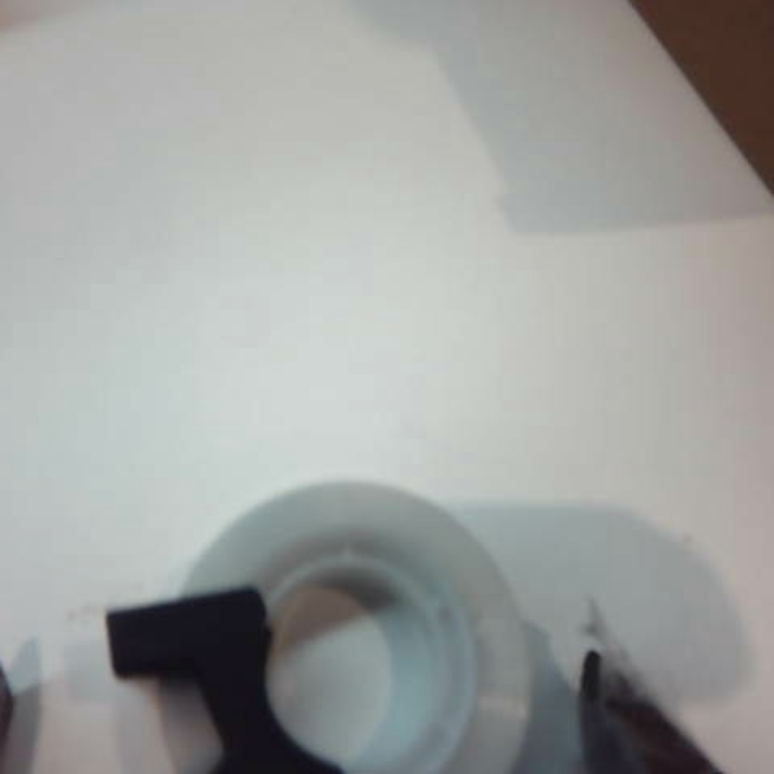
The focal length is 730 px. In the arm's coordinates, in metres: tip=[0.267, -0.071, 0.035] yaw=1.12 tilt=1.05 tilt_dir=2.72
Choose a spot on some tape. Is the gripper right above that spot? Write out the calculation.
Tape: pixel (478, 621)
Where the gripper would land: (300, 698)
Gap right in the picture ≈ 0.026 m
Gap up in the picture ≈ 0.009 m
Picture right, in the arm's axes = (cos(yaw), sin(yaw)) = (cos(1.12), sin(1.12)) = (0.436, 0.900)
Picture up, in the arm's axes = (-sin(yaw), cos(yaw)) = (-0.900, 0.436)
Move = gap right × picture right + gap up × picture up = 0.026 × (0.436, 0.900) + 0.009 × (-0.900, 0.436) = (0.003, 0.027) m
New position = tip + move = (0.267, -0.071) + (0.003, 0.027) = (0.270, -0.044) m
Distance to move = √(0.003² + 0.027²) = 0.027 m
Lined up (within 0.02 m)? 0.027 ≥ 0.02, so no
